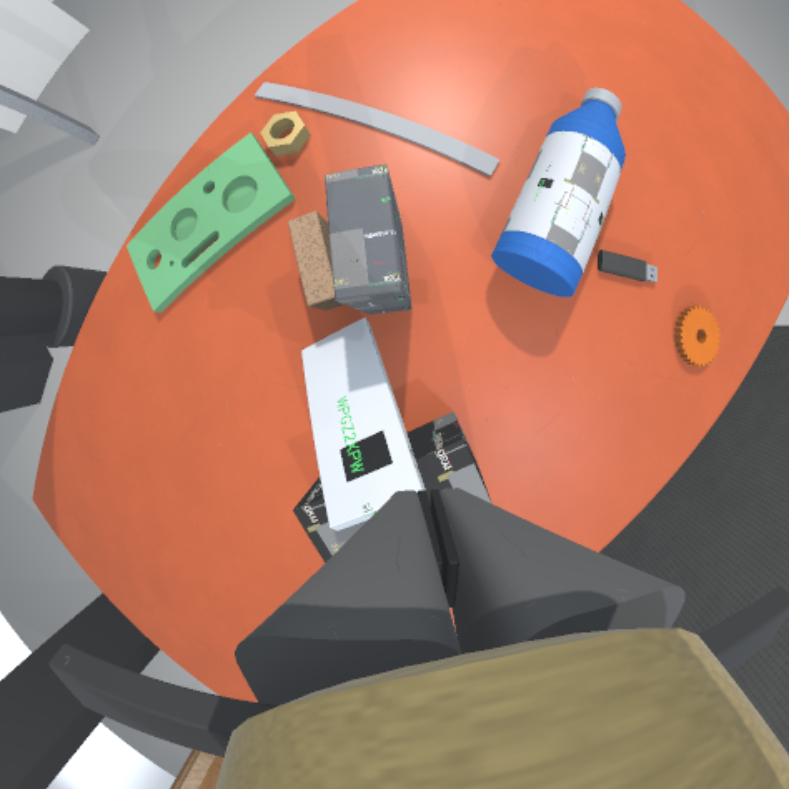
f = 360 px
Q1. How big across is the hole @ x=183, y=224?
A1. 29 millimetres

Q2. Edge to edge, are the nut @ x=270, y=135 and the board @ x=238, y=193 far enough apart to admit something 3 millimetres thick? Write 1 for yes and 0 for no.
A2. 1

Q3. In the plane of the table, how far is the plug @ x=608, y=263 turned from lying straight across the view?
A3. 5°

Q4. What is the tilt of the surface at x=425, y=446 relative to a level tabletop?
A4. 89°

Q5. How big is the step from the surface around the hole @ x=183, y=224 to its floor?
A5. 8 millimetres

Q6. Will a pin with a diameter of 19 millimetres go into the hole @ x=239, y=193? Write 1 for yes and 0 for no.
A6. 1

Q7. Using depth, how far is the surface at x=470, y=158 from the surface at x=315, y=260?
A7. 137 millimetres

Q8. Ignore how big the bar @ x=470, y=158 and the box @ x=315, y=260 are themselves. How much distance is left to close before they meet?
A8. 89 millimetres

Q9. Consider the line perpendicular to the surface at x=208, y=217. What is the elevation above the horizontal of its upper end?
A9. 90°

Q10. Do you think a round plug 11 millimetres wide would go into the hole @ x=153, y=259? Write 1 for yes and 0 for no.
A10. 1

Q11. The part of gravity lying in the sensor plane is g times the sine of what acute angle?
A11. 10°

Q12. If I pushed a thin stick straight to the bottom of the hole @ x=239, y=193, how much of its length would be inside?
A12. 9 millimetres

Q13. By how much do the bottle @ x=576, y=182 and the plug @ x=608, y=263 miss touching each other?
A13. 20 millimetres

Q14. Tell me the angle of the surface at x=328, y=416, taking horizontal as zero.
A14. 43°

